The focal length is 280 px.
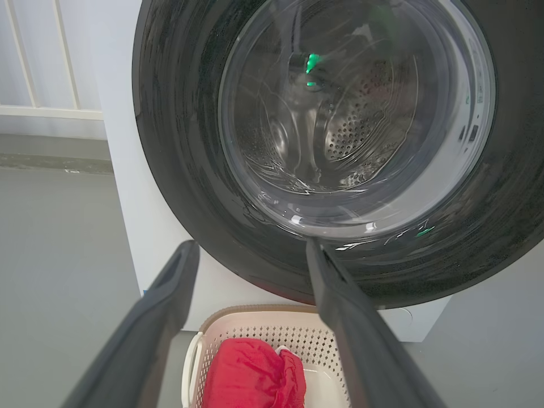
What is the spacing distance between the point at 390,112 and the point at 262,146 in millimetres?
172

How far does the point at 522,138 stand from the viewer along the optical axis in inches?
12.11

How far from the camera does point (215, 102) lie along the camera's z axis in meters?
0.316

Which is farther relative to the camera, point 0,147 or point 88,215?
point 0,147

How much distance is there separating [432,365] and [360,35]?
60.7 cm

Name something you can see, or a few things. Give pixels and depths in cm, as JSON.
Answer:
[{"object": "basket", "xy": [267, 335], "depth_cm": 49.2}, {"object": "white railing", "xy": [1, 108], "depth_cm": 97.2}]

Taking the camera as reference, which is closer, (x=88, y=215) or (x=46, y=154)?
(x=88, y=215)

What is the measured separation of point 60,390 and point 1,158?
101.1 cm

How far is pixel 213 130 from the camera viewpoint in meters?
0.329

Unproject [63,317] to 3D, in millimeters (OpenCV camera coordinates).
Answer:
(-426, 231, 547)

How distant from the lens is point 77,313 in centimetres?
55.8

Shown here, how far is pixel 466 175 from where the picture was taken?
0.350m

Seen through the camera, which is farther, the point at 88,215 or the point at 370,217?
the point at 88,215

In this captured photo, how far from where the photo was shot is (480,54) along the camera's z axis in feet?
1.036

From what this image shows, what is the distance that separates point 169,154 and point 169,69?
9.0 centimetres

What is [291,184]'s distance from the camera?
0.412 metres

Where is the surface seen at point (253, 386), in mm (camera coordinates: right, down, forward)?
(-26, 253, 389)

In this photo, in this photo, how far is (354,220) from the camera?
1.397 ft
